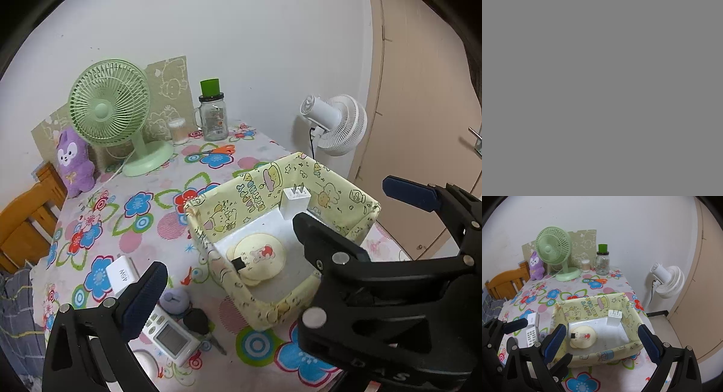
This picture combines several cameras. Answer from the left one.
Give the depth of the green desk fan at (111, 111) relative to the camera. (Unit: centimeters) 26.9
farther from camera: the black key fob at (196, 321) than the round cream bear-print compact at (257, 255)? No
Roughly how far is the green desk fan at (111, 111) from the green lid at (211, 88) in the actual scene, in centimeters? 26.5
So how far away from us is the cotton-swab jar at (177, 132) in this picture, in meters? 0.508
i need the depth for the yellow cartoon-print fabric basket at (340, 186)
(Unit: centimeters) 22.5
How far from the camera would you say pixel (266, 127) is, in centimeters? 73.5
